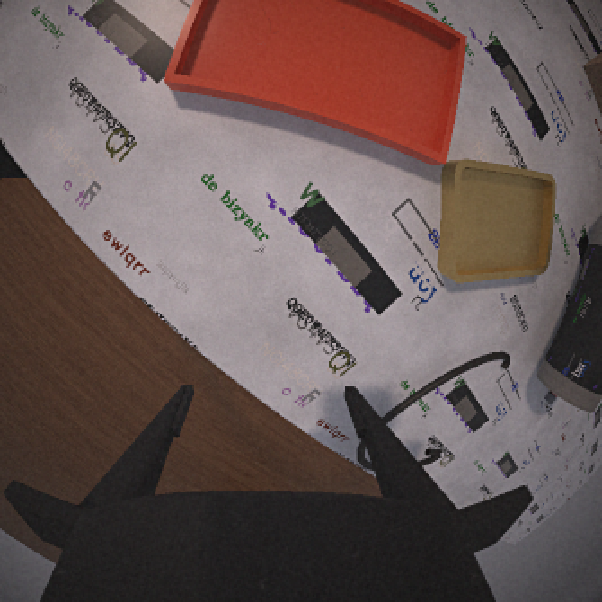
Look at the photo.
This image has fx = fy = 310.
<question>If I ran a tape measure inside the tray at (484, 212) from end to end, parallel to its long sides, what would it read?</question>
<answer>8.1 cm</answer>
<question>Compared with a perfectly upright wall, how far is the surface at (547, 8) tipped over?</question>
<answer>90 degrees</answer>
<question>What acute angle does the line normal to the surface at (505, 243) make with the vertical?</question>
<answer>0 degrees</answer>
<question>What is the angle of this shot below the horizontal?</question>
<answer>67 degrees</answer>
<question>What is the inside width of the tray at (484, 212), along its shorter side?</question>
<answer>5.6 cm</answer>
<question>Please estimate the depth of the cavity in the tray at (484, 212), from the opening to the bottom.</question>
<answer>0.8 cm</answer>
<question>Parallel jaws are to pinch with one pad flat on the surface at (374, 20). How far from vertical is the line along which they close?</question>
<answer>0 degrees</answer>
